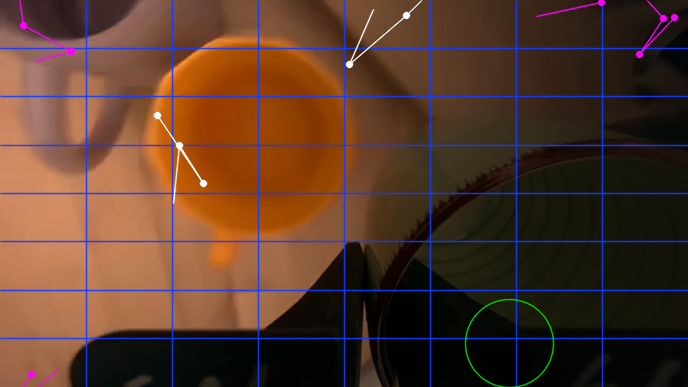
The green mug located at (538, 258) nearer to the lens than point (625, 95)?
yes
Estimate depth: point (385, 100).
approximately 0.254 m
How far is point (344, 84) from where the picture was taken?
approximately 0.246 m
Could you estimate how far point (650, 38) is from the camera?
approximately 0.238 m
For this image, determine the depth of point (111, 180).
approximately 0.233 m
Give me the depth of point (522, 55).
approximately 0.224 m
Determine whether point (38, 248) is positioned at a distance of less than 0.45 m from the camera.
yes
